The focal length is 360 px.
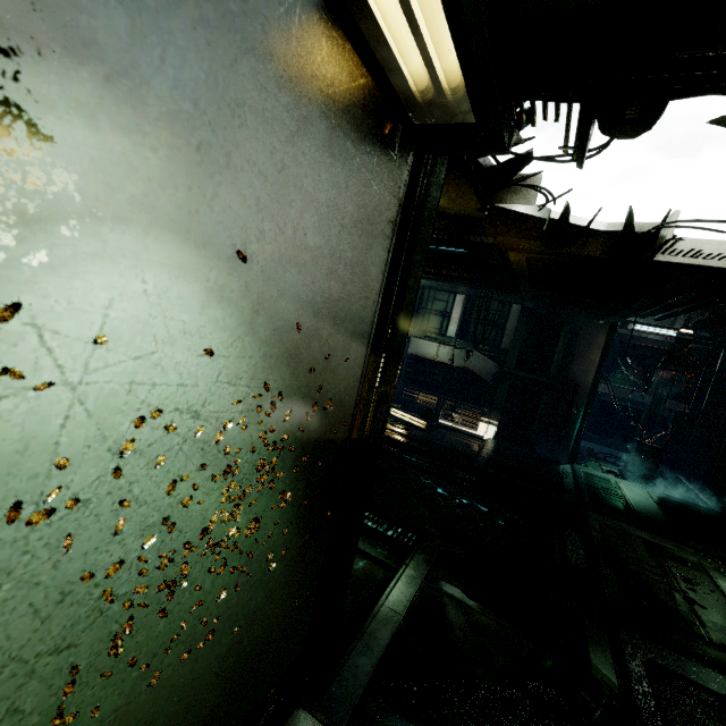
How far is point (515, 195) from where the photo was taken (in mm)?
3607

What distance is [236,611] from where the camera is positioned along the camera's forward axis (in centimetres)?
133

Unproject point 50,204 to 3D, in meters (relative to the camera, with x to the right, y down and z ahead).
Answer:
(-0.49, -0.25, 0.57)

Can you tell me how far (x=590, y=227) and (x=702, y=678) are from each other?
196 inches

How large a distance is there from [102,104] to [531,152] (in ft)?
11.6

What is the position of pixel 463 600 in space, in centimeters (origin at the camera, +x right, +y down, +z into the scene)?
(116, 275, 421)

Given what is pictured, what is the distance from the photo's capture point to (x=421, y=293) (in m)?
12.8

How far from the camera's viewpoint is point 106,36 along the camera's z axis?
0.58m

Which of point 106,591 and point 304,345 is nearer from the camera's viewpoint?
point 106,591

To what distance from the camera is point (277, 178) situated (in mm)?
970

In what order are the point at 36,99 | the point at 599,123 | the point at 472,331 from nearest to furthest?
the point at 36,99 → the point at 599,123 → the point at 472,331

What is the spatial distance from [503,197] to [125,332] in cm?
384

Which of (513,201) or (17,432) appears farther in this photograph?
(513,201)

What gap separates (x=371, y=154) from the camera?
1338mm

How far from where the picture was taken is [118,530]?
2.29 feet

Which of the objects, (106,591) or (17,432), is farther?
(106,591)

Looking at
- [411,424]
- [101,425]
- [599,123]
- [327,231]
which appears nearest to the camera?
[101,425]

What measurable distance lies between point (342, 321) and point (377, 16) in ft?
3.01

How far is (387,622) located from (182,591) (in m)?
3.38

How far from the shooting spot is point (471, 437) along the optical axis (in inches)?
450

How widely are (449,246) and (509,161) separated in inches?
176

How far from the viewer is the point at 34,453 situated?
64 centimetres

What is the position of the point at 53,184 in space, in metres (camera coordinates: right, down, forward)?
(-0.49, -0.28, 0.57)
